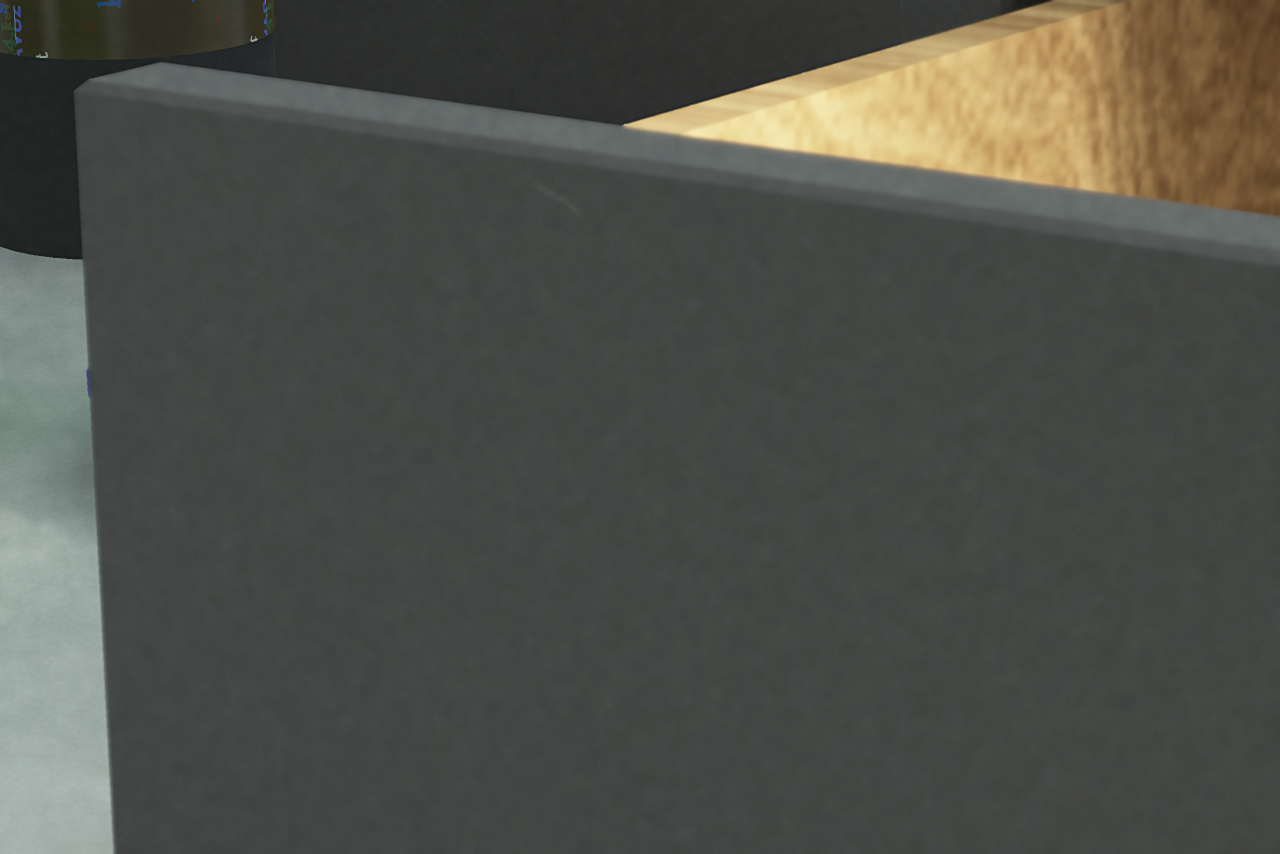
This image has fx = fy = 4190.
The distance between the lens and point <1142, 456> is 33 cm.
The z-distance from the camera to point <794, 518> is 35 cm.
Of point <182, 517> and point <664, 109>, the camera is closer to point <182, 517>.
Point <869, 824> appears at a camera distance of 36 cm.
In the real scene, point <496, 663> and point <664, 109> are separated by 82 cm, point to point.
